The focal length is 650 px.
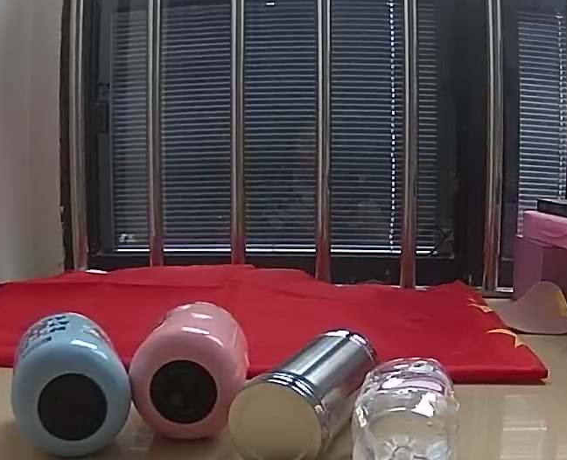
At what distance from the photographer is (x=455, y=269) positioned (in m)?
1.075

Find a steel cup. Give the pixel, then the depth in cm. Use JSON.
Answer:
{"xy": [300, 401], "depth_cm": 37.6}

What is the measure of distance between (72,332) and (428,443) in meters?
0.246

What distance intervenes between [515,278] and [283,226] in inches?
14.99

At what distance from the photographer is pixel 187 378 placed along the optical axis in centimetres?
43.2

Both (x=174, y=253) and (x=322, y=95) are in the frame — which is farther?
(x=174, y=253)

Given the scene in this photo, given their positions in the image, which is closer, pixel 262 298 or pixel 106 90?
pixel 262 298

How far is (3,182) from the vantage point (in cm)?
103.6

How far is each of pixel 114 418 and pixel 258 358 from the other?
0.238m

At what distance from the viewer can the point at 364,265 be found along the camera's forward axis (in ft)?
3.458

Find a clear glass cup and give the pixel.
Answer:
(405, 428)

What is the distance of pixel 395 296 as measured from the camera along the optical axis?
0.870 meters

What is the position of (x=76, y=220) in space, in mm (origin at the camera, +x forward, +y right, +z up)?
(1043, -342, 21)

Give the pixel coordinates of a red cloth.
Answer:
[234, 317]

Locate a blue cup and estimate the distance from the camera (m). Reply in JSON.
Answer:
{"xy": [66, 388], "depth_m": 0.394}

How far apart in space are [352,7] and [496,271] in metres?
0.494

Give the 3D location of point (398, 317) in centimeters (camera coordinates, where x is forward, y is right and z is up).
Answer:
(77.2, 13.9, -10.5)

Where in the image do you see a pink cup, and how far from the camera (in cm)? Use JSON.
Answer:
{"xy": [188, 371], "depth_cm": 43.2}

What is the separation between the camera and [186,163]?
1071 millimetres

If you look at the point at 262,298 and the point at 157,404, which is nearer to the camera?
the point at 157,404

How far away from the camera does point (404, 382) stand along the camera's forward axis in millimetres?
374

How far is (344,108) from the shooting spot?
3.460ft
